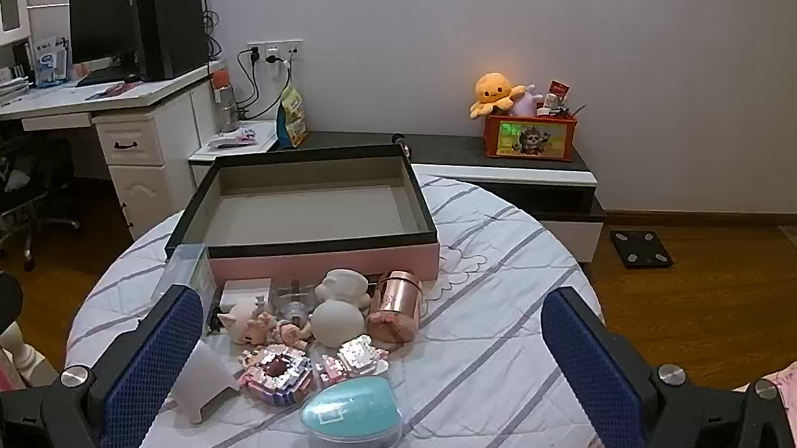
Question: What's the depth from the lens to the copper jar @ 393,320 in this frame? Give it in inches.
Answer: 13

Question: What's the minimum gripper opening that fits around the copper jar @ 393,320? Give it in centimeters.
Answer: 4

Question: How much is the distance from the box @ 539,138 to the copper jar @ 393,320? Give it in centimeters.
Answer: 120

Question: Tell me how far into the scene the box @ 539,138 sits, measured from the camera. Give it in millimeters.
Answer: 1341

